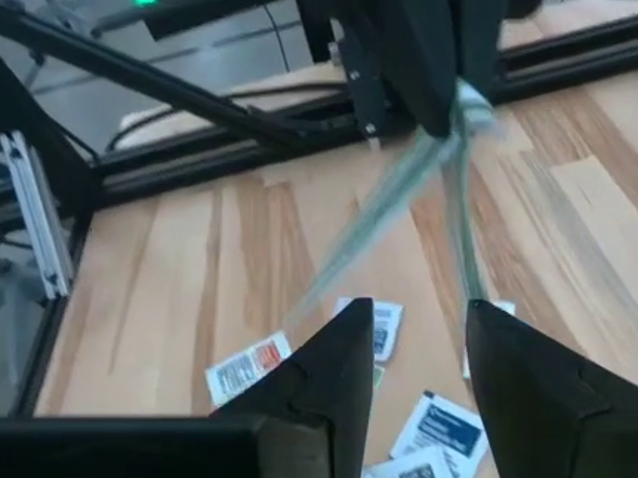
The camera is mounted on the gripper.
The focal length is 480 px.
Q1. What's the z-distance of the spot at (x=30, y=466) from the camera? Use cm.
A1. Looks like 3.9 cm.

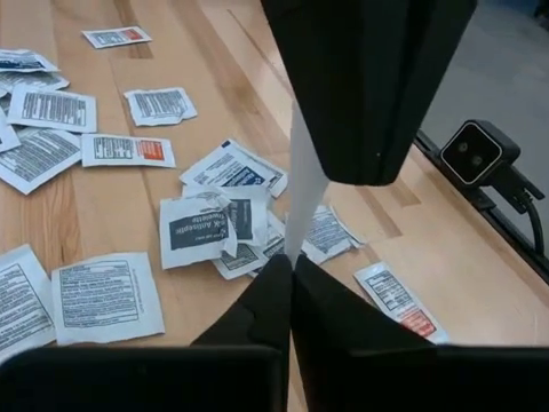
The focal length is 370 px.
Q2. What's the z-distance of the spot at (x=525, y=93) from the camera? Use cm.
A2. Looks like 297.7 cm.

